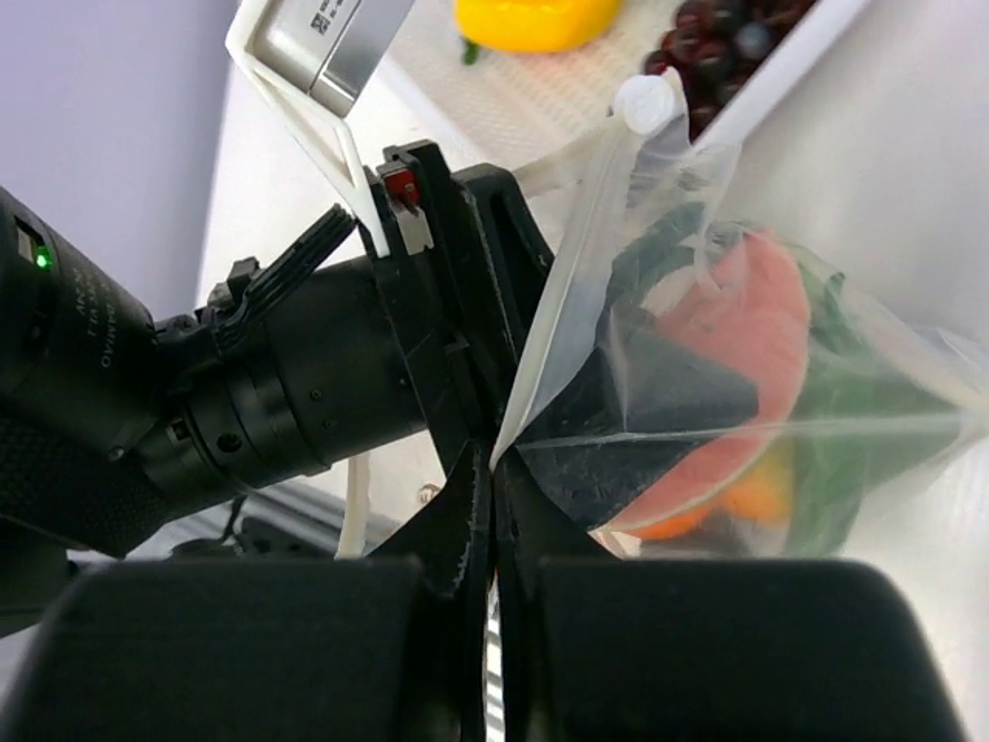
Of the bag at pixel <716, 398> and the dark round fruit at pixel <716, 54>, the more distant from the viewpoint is the dark round fruit.
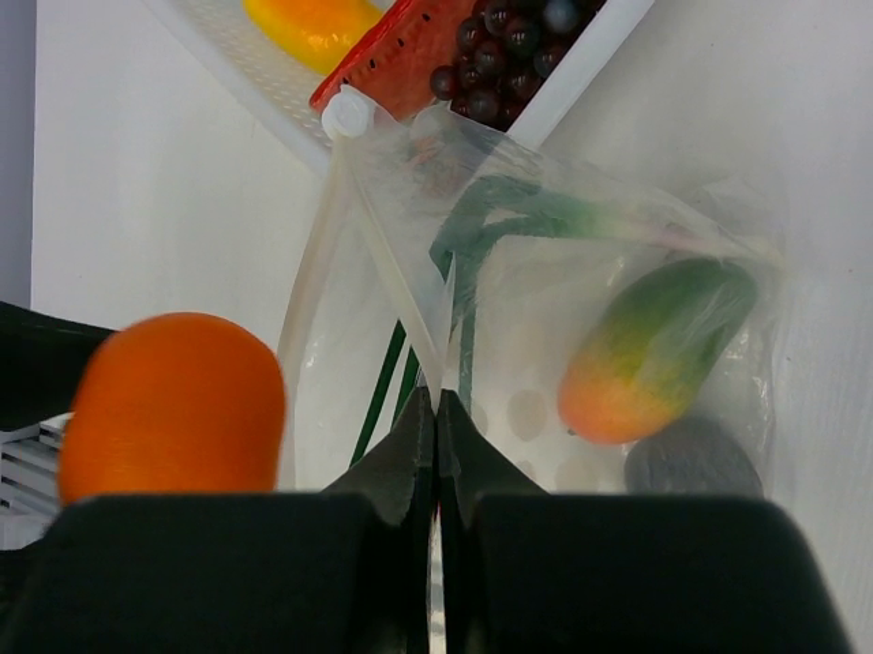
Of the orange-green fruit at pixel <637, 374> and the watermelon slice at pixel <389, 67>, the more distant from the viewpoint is the watermelon slice.
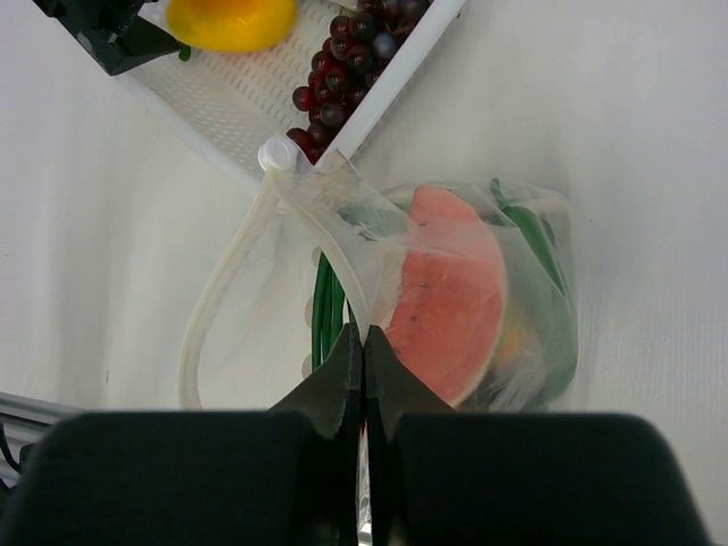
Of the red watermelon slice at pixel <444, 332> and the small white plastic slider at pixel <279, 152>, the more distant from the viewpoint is the red watermelon slice.
